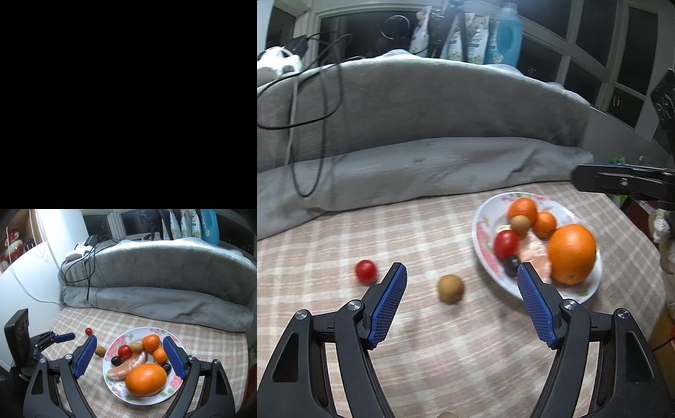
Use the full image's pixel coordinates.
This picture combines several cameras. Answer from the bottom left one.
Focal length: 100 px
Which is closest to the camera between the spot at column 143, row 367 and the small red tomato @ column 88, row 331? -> spot at column 143, row 367
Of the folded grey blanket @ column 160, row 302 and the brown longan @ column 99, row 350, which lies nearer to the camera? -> brown longan
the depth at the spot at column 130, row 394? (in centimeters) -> 14.3
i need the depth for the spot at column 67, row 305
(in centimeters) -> 46.4
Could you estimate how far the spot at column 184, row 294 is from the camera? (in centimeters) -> 23.5
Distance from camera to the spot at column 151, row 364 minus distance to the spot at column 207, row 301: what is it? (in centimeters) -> -4.6
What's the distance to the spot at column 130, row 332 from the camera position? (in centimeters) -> 24.3
